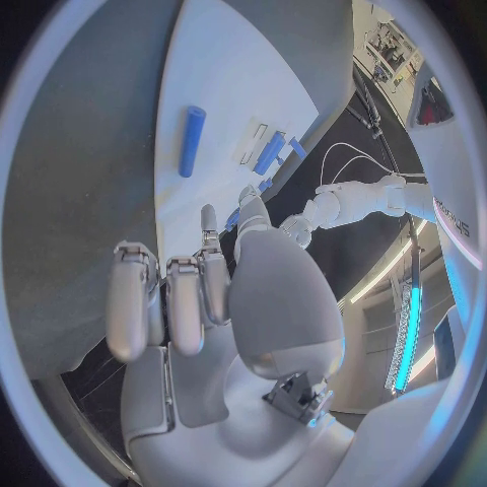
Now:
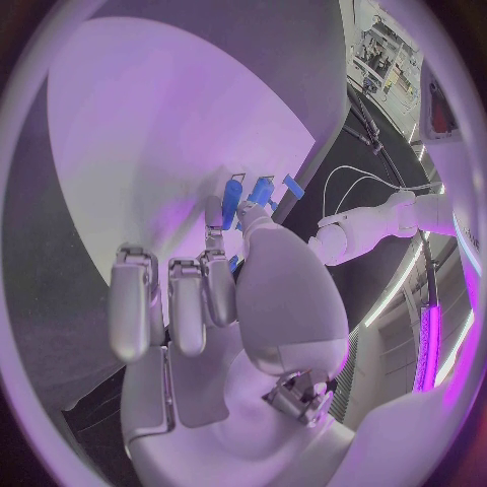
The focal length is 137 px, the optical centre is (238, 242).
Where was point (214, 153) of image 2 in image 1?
[253, 105]
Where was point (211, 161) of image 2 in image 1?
[250, 110]
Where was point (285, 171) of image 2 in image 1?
[292, 134]
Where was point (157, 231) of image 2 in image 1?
[206, 152]
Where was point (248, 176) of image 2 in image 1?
[268, 128]
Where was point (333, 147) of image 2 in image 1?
[335, 123]
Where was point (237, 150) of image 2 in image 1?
[266, 107]
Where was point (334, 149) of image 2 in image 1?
[336, 125]
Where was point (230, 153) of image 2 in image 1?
[262, 108]
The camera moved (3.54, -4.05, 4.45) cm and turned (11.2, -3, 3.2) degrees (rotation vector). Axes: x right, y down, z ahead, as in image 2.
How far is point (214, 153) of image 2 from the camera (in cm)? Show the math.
Match in image 1: (253, 105)
Lens distortion: too large to triangulate
Estimated depth: about 9.4 cm
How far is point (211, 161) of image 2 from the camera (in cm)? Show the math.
Match in image 1: (250, 110)
Lens distortion: too large to triangulate
Estimated depth: about 9.8 cm
